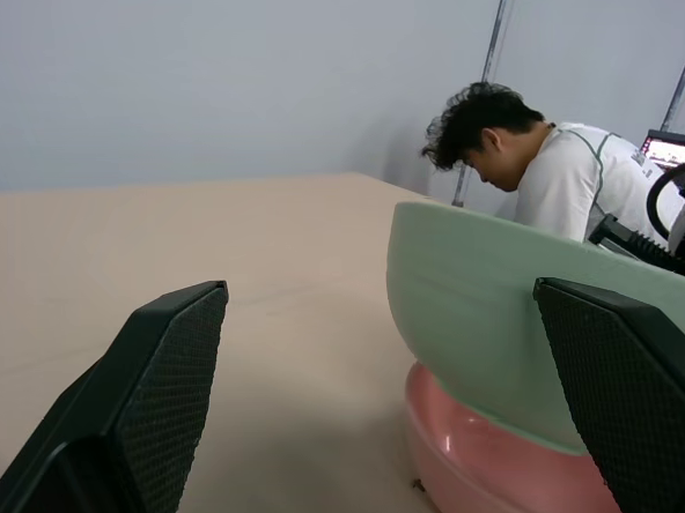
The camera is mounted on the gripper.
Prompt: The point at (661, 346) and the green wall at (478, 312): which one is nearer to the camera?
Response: point at (661, 346)

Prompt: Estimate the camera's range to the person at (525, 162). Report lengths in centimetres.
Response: 104.4

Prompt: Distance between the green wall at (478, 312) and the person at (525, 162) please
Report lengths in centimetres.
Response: 102.7

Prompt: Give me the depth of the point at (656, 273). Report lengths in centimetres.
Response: 10.2

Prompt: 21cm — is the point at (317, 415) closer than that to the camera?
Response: no

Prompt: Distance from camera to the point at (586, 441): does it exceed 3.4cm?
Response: yes

